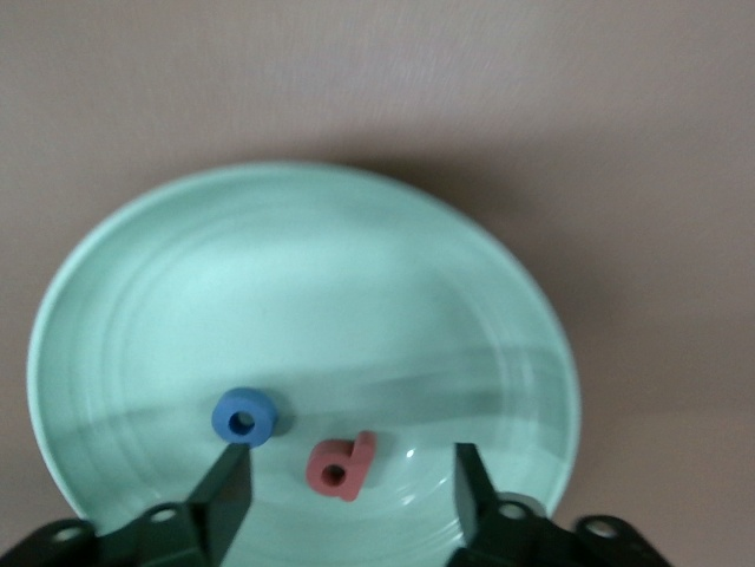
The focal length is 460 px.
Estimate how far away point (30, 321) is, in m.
0.182
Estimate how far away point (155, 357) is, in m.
0.178
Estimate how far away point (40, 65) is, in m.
0.150
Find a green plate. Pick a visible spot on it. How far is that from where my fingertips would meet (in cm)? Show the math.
Where the fingertips would meet: pixel (352, 461), depth ≈ 16.4 cm
Green plate: pixel (307, 272), depth ≈ 16.5 cm
Forward = object depth − fingertip depth = 16.5 − 16.4 = 0.1 cm
Right of the fingertips ≈ -1.6 cm
Down from the fingertips ≈ -6.8 cm
Distance = √(forward² + right² + down²) = √(0.1² + (-1.6)² + (-6.8)²) = 7.0 cm
